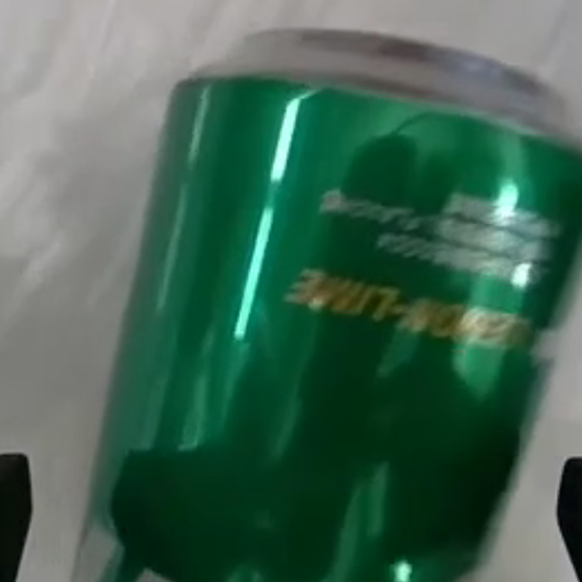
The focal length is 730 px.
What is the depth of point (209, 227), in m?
0.086
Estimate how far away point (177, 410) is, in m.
0.088
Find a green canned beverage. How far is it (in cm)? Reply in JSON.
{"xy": [379, 186], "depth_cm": 7.8}
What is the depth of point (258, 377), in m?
0.084
